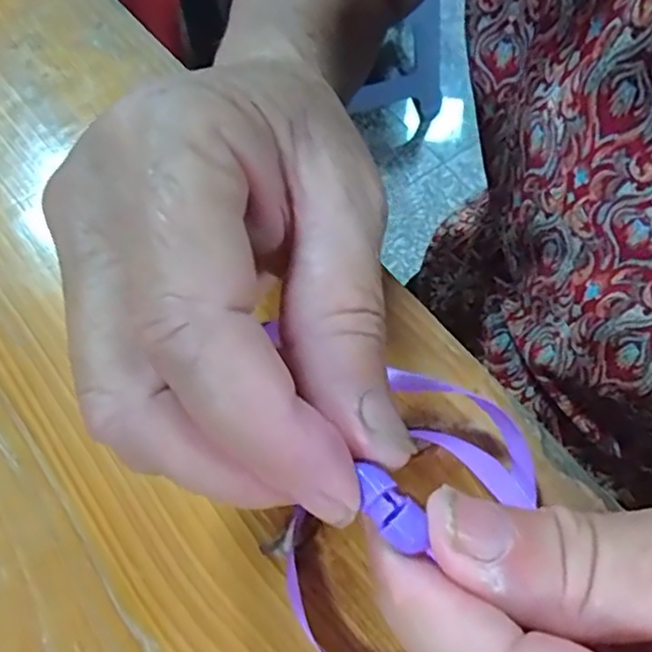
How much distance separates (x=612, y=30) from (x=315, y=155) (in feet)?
0.49

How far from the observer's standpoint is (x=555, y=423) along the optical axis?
1.097 ft

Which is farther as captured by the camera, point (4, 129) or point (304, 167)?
point (4, 129)

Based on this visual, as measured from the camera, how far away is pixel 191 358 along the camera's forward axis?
104mm

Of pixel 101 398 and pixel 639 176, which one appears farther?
pixel 639 176

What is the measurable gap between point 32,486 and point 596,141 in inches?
9.34

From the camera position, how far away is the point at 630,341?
0.27 meters

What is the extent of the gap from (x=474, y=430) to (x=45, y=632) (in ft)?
0.50

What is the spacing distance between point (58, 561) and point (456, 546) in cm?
14.5

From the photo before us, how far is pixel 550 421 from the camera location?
33.7 cm

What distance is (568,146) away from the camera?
0.857 ft

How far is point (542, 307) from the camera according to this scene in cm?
32.1

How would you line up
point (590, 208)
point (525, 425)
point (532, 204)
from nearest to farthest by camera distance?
1. point (525, 425)
2. point (590, 208)
3. point (532, 204)

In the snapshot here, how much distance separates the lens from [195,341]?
0.10m

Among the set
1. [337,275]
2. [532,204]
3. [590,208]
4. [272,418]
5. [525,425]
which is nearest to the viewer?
[272,418]

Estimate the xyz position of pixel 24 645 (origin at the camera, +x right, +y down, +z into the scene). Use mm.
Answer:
(-90, 95, 193)

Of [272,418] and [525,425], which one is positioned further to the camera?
[525,425]

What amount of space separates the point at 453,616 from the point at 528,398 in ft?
0.82

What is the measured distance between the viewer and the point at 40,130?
0.28m

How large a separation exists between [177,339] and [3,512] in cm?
14.5

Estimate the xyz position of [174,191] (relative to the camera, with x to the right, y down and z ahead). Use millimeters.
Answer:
(-26, -23, 111)

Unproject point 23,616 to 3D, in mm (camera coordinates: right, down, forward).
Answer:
(-92, 88, 196)

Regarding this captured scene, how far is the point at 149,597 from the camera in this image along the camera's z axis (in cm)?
19.9
